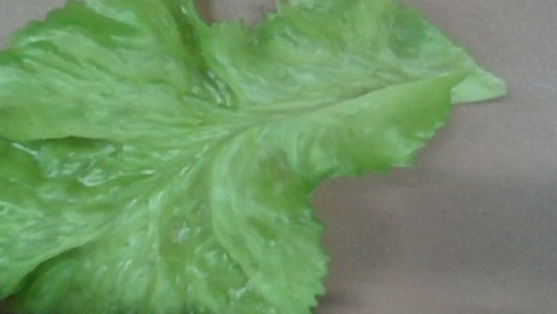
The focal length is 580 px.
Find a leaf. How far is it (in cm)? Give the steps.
Location: (201, 194)
Endpoints: (48, 15), (326, 254)
Apparent size = √((326 − 48)² + (254 − 15)²) = 367 px
Actual size ≈ 10.2 cm
Distance from the camera = focal length × actual size ÷ apparent size = 580 × 10.2 ÷ 367 = 16.1 cm
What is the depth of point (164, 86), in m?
0.17
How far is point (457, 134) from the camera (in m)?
0.19
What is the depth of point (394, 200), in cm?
18.9
